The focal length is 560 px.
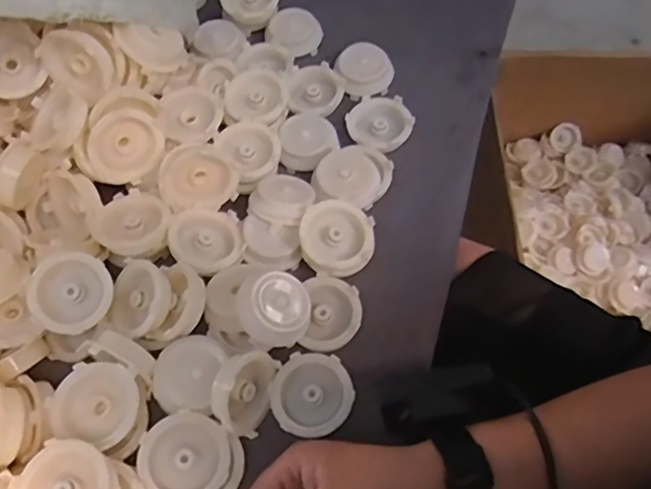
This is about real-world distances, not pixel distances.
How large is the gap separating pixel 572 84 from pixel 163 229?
2.790 ft

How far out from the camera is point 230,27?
0.540 metres

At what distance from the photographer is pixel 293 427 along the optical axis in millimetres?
364

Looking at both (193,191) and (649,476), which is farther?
(193,191)

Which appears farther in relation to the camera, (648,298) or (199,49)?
(648,298)

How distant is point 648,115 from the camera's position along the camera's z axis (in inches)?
40.42

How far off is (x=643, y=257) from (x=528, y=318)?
1.644 feet

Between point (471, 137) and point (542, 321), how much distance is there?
0.217m

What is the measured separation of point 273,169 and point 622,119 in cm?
85.6

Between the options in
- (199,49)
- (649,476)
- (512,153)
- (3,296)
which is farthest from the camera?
(512,153)

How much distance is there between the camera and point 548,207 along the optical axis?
0.964 meters

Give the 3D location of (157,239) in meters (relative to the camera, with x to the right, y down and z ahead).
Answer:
(-0.120, -0.004, 0.404)

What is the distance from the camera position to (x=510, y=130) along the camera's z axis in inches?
44.95

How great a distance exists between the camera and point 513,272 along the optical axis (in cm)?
61.6

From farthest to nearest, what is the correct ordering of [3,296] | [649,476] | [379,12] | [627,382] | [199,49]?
[379,12] > [199,49] > [3,296] > [627,382] > [649,476]

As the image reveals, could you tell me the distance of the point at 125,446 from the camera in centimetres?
36.3

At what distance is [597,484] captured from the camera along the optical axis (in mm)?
318

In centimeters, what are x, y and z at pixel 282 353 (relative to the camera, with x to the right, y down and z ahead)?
(-2.9, 7.4, 38.4)

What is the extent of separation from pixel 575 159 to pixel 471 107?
2.234 feet

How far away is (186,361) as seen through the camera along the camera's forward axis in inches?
14.41

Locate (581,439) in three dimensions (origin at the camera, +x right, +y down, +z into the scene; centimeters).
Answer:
(14.5, 11.0, 31.9)

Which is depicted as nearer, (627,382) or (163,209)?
(627,382)

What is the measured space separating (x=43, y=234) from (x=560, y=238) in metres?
0.790
